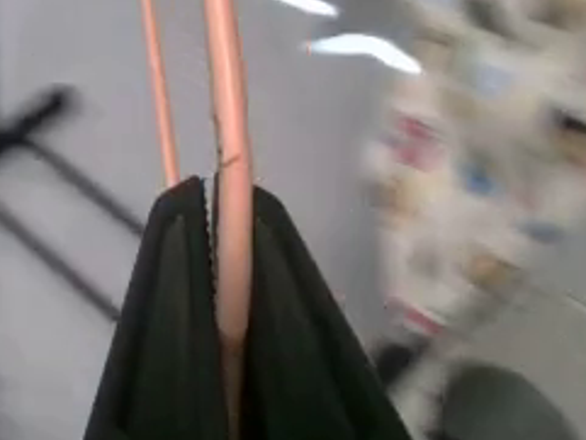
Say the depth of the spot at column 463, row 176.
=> 67.1 cm
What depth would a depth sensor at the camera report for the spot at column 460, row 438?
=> 108.6 cm
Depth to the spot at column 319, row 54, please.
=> 164.6 cm
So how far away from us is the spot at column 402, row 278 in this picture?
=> 69.7 cm
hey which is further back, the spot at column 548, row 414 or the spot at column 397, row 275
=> the spot at column 548, row 414
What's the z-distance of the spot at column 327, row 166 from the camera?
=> 149.8 cm
